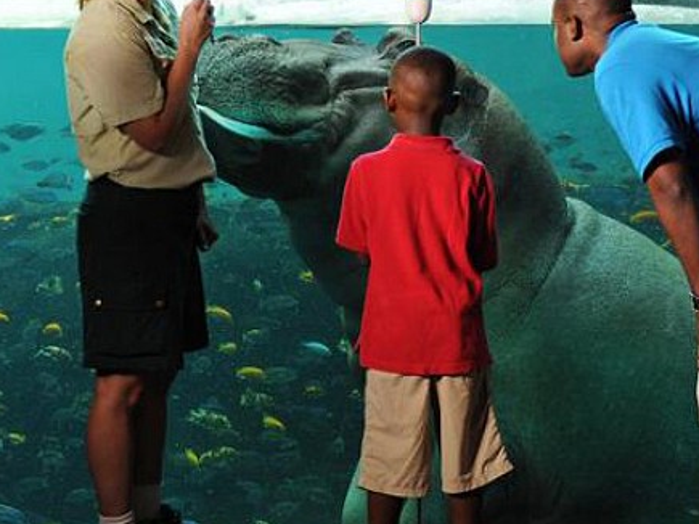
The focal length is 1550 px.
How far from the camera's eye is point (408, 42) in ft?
15.7

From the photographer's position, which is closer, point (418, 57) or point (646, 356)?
point (418, 57)

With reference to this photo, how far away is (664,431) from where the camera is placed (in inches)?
184

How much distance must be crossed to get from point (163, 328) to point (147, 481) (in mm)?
487

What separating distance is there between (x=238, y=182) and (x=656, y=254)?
1.35 m

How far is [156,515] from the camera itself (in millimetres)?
4136

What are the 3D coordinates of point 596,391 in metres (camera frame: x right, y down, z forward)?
(0.76, 0.40, 4.76)

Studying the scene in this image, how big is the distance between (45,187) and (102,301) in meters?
1.24

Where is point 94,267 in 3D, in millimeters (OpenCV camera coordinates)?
(-634, 14, 3887)

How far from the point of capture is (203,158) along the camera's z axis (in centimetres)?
394

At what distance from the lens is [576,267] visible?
4.86 metres

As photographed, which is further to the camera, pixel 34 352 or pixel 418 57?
pixel 34 352

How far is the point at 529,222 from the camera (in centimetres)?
486

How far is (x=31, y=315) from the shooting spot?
486cm

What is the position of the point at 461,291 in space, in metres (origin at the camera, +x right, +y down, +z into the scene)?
(0.27, 0.07, 3.69)

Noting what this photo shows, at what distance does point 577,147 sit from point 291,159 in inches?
36.1

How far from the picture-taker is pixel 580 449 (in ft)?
15.5

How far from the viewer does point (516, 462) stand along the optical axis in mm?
4739

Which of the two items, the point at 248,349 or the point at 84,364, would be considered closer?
the point at 84,364

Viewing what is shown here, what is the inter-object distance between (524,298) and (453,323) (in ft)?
3.89

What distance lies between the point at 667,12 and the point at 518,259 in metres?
0.89
